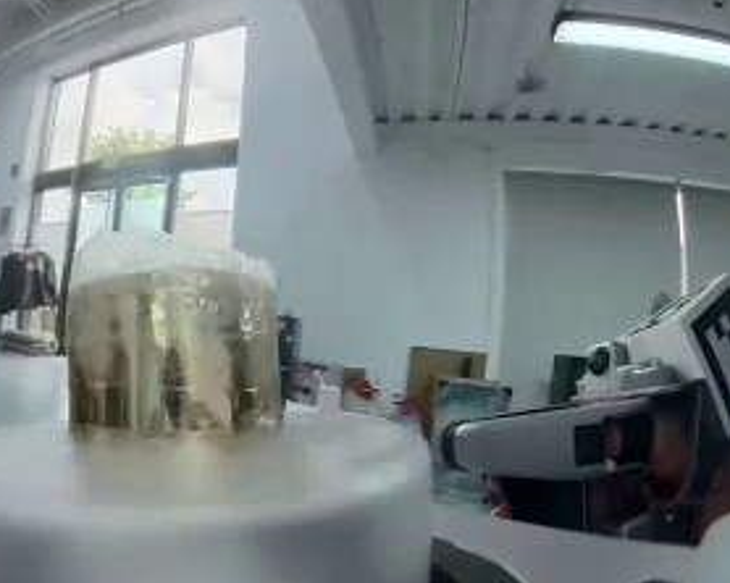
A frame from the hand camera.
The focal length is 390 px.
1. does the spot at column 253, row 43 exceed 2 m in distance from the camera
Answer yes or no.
Yes
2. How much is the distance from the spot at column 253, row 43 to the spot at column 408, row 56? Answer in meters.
2.17
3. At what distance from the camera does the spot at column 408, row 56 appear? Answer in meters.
2.64
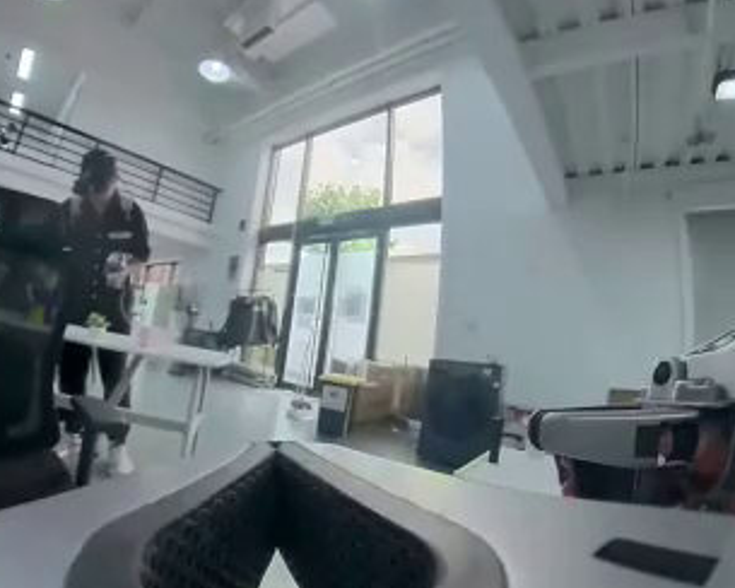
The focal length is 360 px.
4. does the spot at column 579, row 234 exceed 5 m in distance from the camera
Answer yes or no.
No
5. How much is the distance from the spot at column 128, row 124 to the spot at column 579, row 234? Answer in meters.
6.99
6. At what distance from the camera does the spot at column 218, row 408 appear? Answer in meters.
3.45
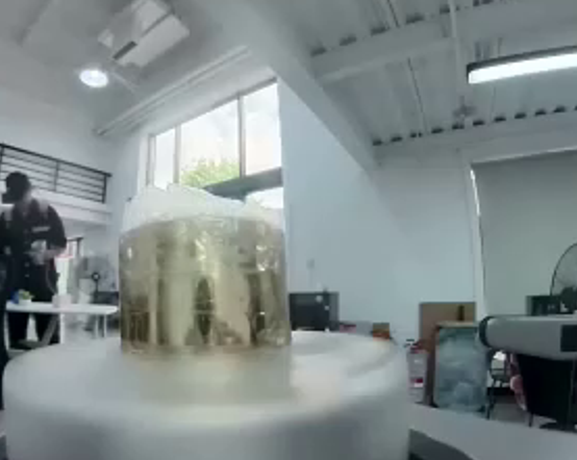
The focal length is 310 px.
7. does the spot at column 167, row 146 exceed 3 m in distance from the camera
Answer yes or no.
Yes
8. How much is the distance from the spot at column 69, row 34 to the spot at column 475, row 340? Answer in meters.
7.93
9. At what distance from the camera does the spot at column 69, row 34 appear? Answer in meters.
4.64
